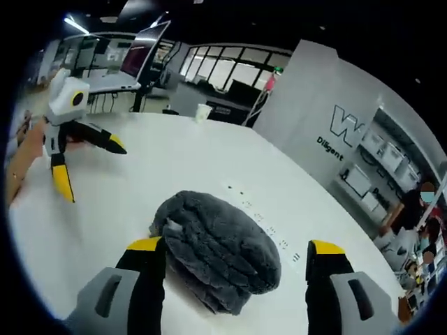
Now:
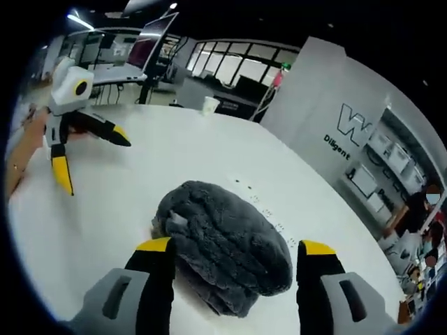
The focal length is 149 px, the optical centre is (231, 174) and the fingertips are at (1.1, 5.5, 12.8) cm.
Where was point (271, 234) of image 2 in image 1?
[260, 237]
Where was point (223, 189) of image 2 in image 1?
[214, 197]
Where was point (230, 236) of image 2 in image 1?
[222, 241]
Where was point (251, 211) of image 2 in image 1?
[240, 217]
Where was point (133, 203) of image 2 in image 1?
[131, 211]
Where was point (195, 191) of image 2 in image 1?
[188, 200]
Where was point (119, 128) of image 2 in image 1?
[115, 137]
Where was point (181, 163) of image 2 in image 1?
[175, 172]
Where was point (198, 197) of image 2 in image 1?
[191, 206]
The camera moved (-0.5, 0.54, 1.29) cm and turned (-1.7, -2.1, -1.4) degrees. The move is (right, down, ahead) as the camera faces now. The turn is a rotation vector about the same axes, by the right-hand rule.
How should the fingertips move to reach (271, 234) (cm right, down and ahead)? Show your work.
Match in image 1: (260, 237)
Lens distortion: small
Corrected for the turn = (260, 237) rotated by (1.7, 2.1, 1.4) degrees = (264, 233)
Parallax in x = 264 − 271 = -7 px, too small to triangulate
Estimated depth ≈ 13.6 cm
Right of the camera ≈ 4.0 cm
Down from the camera ≈ 6.0 cm
From the fingertips = (right, down, depth) − fingertips = (4.0, 6.0, 13.6) − (1.1, 5.5, 12.8) = (2.9, 0.5, 0.8) cm
Would closing now pinch that exact spot? maybe
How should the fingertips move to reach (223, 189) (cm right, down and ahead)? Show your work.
Match in image 1: (214, 197)
Lens distortion: small
Corrected for the turn = (214, 197) rotated by (1.7, 2.1, 1.4) degrees = (219, 192)
Parallax in x = 219 − 223 = -4 px, too small to triangulate
Estimated depth ≈ 14.5 cm
Right of the camera = (x − centre x) × depth ÷ focal length = (223 − 231) × 14.5 ÷ 149 = -0.8 cm
Down from the camera = (y − centre y) × depth ÷ focal length = (189 − 174) × 14.5 ÷ 149 = 1.5 cm
From the fingertips = (right, down, depth) − fingertips = (-0.8, 1.5, 14.5) − (1.1, 5.5, 12.8) = (-1.9, -4.0, 1.7) cm
Would closing now pinch that exact spot? no
